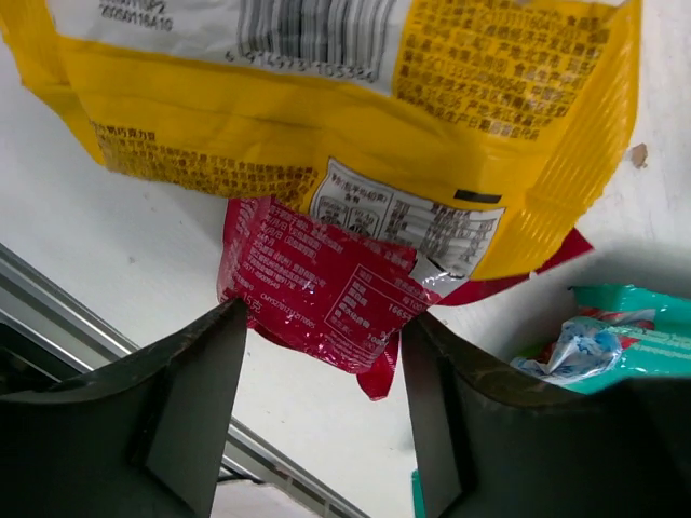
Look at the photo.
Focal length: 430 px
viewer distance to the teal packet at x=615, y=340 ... 12 cm.
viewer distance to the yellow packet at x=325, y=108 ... 8 cm.
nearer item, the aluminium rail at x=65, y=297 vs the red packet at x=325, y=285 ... The red packet.
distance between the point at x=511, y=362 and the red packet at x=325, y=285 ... 9 cm.
